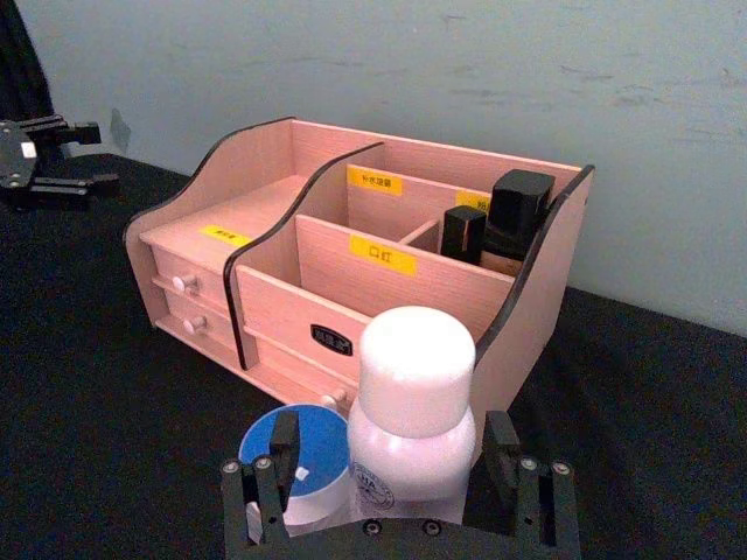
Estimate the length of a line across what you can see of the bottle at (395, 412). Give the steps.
Physical size ≈ 3.9 cm
Edges: (351, 411), (472, 416)
Size in pixels = sqrt((472 - 351)^2 + (416 - 411)^2) = 121 px
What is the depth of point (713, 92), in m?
0.323
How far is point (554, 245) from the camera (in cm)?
26.9
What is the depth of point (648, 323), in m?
0.377
